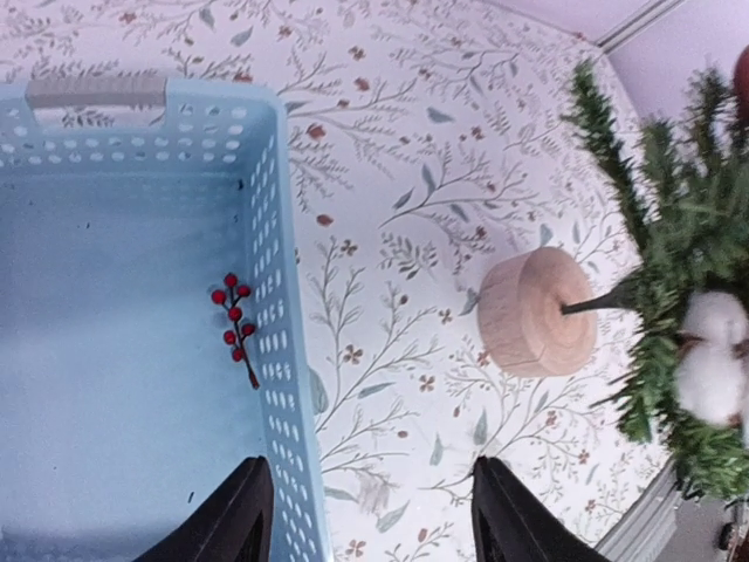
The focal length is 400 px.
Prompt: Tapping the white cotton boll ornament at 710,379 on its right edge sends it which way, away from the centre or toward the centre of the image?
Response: toward the centre

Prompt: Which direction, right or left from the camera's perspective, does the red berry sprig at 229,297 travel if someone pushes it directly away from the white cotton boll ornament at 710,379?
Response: left

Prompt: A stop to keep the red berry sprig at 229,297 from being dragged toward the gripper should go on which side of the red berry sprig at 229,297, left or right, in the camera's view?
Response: right

